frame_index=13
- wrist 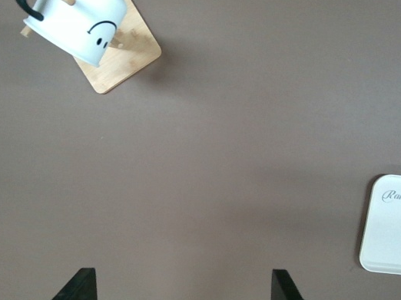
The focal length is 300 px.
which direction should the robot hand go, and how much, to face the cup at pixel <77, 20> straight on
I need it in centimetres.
13.1 cm left and 21.7 cm up
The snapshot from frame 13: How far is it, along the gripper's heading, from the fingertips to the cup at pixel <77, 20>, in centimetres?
18.7 cm
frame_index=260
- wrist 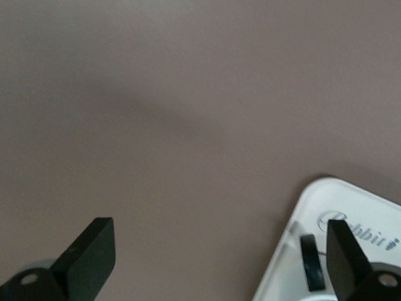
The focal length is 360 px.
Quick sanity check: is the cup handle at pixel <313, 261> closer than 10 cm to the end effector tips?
Nope
